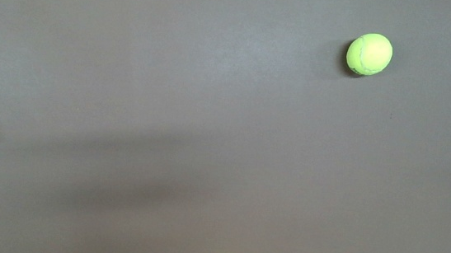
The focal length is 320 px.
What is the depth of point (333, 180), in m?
0.61
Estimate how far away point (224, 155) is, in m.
0.61
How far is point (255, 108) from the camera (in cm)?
58.5
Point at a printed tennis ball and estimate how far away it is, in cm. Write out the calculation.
Position in the image: (369, 53)
Opposite edges: (369, 34), (369, 74)
Size in the image = 74 - 34 = 40 px
Actual size ≈ 6.3 cm
Depth = focal length * actual size / size in the image = 320 * 6.3 / 40 = 50.4 cm
